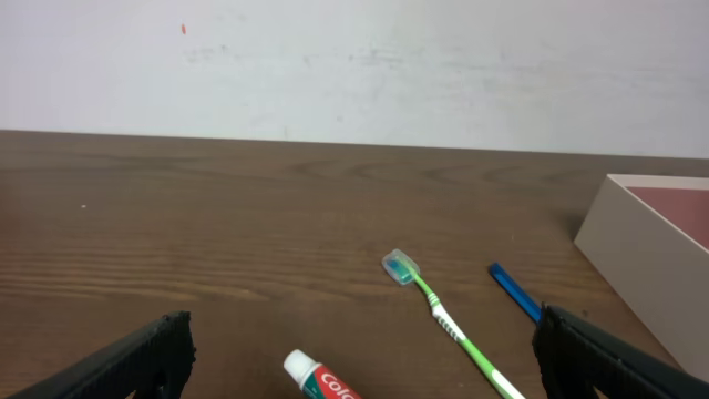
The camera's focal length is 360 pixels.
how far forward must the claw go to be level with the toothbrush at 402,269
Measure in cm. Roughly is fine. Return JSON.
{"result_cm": 21}
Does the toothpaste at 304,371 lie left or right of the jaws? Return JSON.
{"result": "left"}
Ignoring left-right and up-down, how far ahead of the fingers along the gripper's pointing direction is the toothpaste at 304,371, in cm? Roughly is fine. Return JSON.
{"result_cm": 9}
